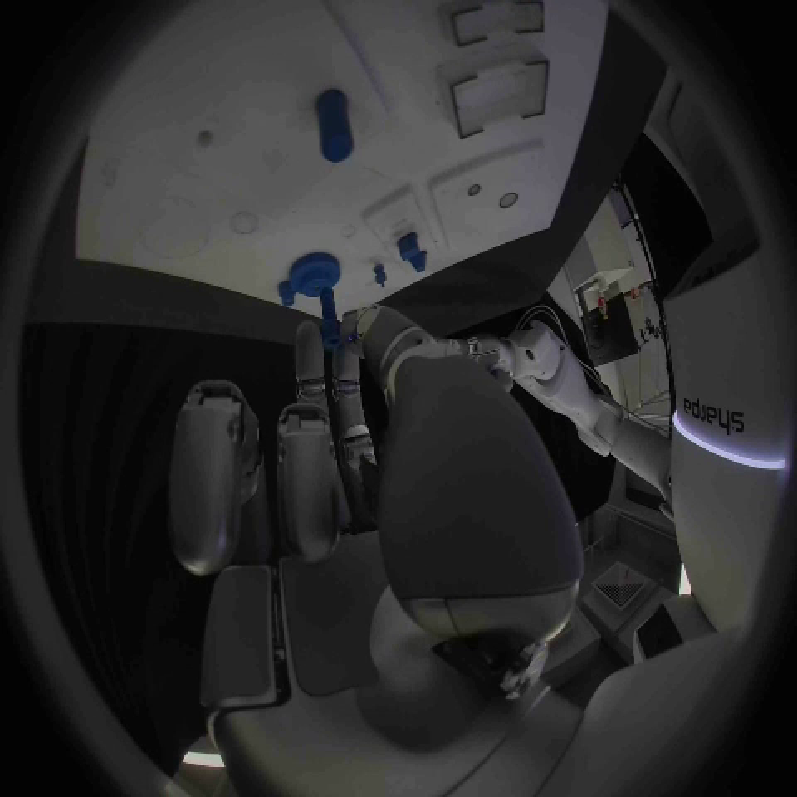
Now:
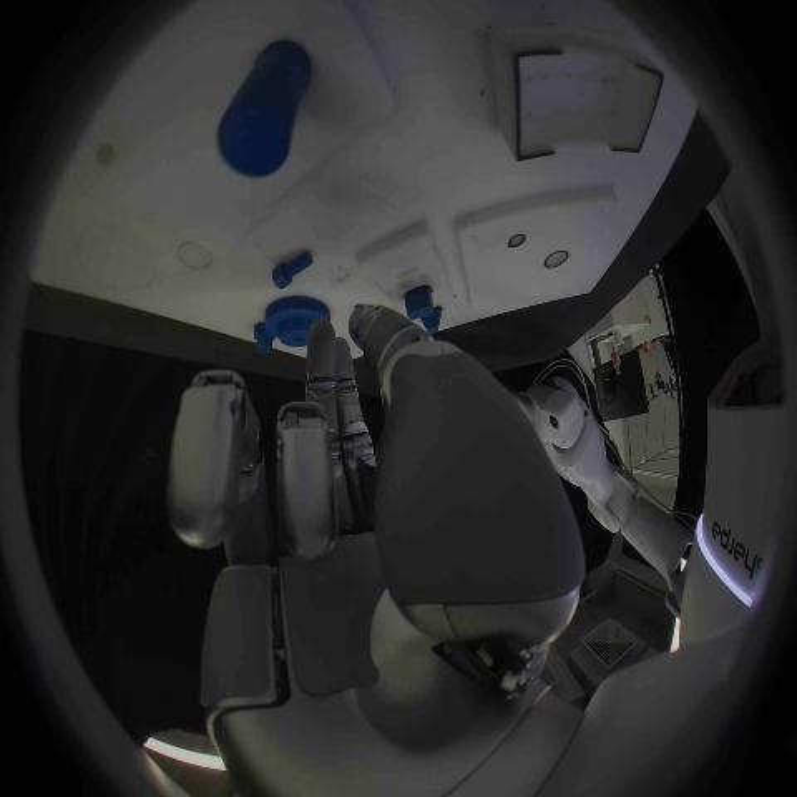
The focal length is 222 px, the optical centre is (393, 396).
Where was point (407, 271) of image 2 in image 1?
[398, 222]
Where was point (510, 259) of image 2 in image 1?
[472, 205]
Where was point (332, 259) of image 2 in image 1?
[344, 218]
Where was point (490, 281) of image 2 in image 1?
[461, 225]
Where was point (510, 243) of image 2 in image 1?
[470, 192]
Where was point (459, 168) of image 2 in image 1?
[427, 148]
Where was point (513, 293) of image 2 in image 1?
[482, 234]
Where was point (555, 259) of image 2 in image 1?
[507, 200]
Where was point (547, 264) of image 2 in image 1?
[502, 205]
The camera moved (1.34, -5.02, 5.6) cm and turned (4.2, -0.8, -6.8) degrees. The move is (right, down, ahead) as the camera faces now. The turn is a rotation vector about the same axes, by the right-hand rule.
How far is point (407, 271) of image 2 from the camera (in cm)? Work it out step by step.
In image 1: (398, 222)
Lens distortion: too large to triangulate
Depth by eye ≈ 15.2 cm
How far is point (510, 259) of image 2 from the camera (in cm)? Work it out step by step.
In image 1: (472, 205)
Lens distortion: too large to triangulate
Depth by eye ≈ 14.5 cm
